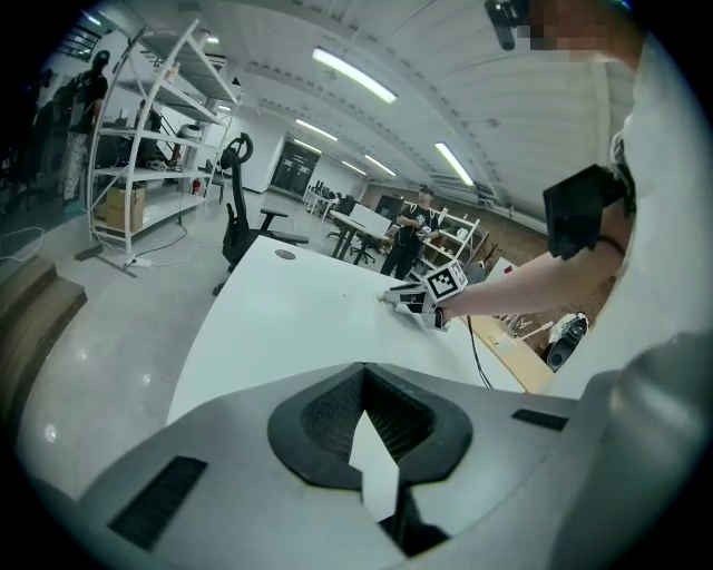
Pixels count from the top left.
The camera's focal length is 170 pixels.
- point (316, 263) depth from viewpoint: 19.1 inches
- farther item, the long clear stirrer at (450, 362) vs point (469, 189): not found
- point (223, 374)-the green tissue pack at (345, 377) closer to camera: not in this picture
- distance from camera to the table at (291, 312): 10.6 inches
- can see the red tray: no
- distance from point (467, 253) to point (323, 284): 166.1 inches
